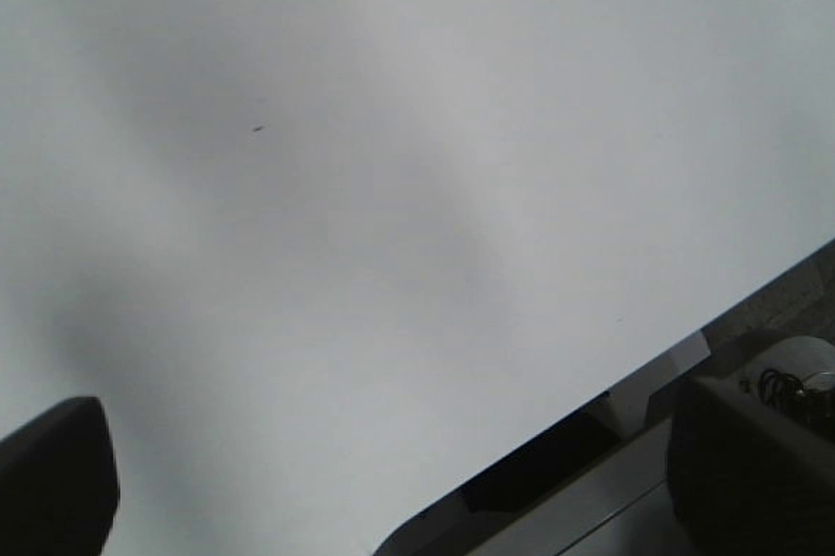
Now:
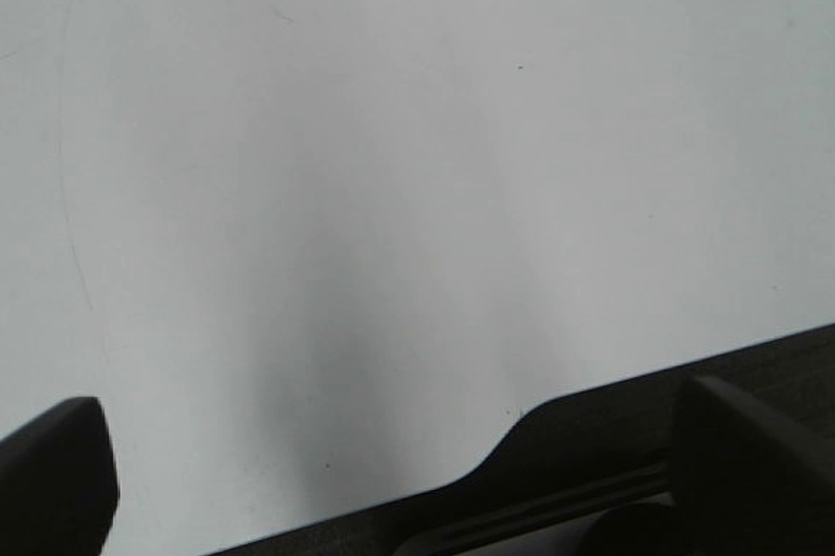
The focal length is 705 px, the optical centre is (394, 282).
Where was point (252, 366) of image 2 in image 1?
out of view
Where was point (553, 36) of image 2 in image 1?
[263, 83]
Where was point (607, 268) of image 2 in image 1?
[406, 385]
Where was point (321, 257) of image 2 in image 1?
hidden
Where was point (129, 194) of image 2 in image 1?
out of view
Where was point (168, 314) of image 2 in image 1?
out of view
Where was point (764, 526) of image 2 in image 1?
on the gripper
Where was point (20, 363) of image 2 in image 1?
out of view
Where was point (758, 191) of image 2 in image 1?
[565, 228]
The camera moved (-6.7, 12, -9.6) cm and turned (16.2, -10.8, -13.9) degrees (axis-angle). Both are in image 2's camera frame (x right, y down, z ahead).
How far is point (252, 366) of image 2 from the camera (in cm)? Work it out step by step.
In image 1: out of view, so can't triangulate
Depth by eye ≈ 30.6 cm
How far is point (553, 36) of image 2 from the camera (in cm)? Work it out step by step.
In image 1: (263, 83)
Lens distortion: small
With the camera's turn undone = (263, 83) rotated by (-16.2, 10.8, 13.9) degrees = (425, 279)
Shift in y = 279 - 36 = 243 px
Pixels from centre = 279 - 282 = -3 px
Depth = (focal length * move down - pixels from centre * move ahead) / shift = (705 * 12 - (-3) * (-9.6)) / 243 = (8460 - 28.8) / 243 = 8431.2 / 243 = 34.7 cm
